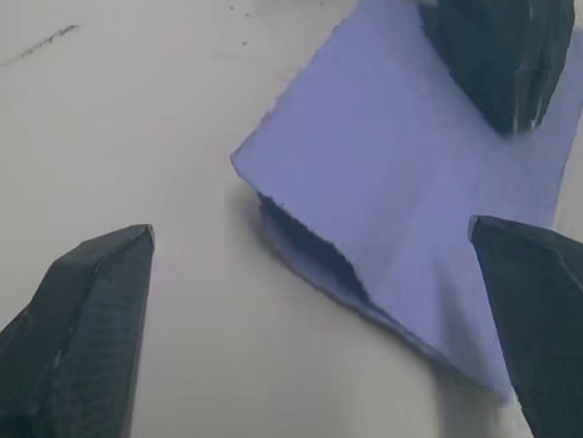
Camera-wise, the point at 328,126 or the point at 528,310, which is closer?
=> Going with the point at 528,310.
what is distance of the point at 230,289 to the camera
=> Its depth is about 4.1 inches.
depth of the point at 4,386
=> Looks like 2.4 inches.
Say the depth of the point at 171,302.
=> Approximately 3.9 inches.
